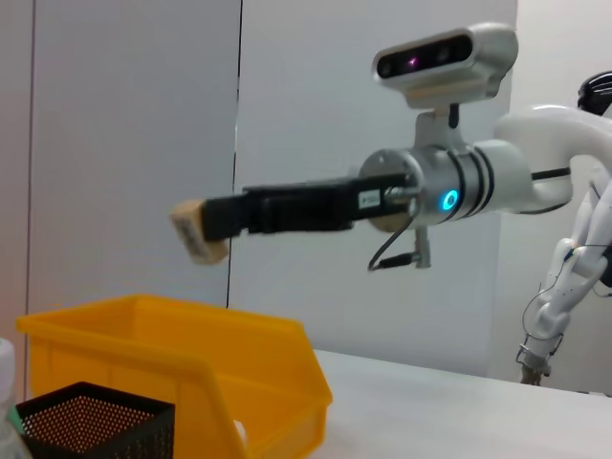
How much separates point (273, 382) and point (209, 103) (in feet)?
1.557

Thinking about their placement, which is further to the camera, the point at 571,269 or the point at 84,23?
the point at 571,269

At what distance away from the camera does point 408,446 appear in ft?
1.836

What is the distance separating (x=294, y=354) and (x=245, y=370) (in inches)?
2.07

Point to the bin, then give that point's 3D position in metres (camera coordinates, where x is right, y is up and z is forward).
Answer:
[191,369], at (-0.072, -0.092, 0.392)

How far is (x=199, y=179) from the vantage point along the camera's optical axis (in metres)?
0.834

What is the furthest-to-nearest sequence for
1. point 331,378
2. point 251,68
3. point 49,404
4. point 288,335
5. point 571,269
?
point 571,269
point 251,68
point 331,378
point 288,335
point 49,404

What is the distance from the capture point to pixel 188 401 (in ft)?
1.305

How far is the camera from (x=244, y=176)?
0.920m

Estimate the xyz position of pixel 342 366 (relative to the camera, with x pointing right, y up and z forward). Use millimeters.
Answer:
(58, -183, 794)

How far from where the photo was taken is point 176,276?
2.615 feet

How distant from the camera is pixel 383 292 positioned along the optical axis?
2.824 ft

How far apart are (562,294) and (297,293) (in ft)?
3.967

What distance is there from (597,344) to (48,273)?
99.91 inches

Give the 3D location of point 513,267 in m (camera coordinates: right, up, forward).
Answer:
(0.941, -0.155, 2.589)

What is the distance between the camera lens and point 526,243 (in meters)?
2.562

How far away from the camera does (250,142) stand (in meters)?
0.915

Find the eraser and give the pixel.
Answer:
(195, 232)

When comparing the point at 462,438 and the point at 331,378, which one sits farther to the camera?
the point at 331,378
